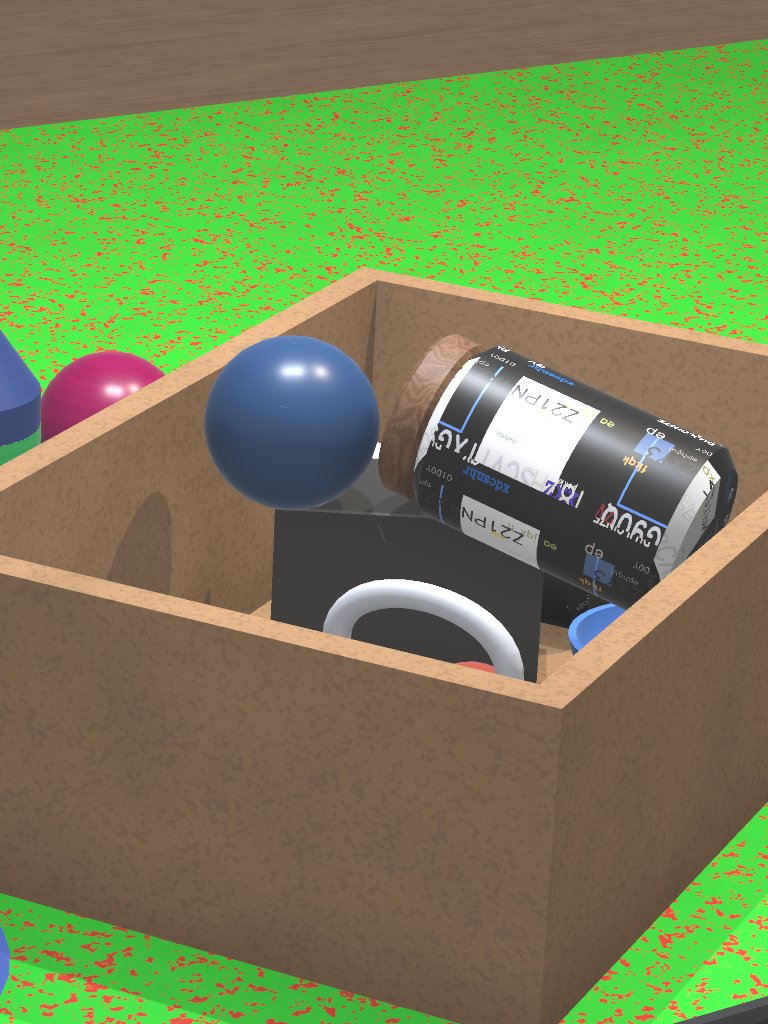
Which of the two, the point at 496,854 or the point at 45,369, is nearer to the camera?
the point at 496,854

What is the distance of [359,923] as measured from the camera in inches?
46.21

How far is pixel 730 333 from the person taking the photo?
186.3 cm

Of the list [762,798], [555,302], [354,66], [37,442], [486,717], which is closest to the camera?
[486,717]

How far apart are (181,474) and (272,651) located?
24.7 centimetres

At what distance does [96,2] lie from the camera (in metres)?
5.693

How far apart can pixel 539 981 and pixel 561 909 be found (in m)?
0.024

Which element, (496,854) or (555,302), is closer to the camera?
(496,854)

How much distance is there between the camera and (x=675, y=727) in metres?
1.219

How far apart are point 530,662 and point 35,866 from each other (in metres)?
0.245

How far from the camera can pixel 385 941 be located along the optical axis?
3.843 feet

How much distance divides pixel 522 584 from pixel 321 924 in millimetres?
233

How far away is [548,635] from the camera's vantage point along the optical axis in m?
1.467

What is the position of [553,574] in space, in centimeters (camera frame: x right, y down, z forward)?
(6.3, 2.3, 132.4)

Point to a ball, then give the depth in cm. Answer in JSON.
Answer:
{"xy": [291, 422], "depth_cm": 132.3}

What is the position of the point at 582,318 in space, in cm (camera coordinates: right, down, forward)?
(8.3, -8.1, 148.5)

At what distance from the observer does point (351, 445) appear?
1.334 m

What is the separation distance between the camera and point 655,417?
131.9 cm
